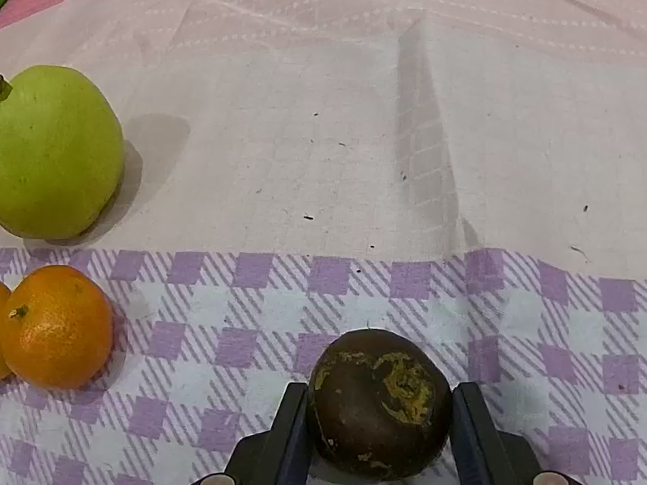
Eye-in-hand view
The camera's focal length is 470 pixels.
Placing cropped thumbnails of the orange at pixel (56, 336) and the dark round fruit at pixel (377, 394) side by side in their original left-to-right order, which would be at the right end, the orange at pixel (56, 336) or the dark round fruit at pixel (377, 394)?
the dark round fruit
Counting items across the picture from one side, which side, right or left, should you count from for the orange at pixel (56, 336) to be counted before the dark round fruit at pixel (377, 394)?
left
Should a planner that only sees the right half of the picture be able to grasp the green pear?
no
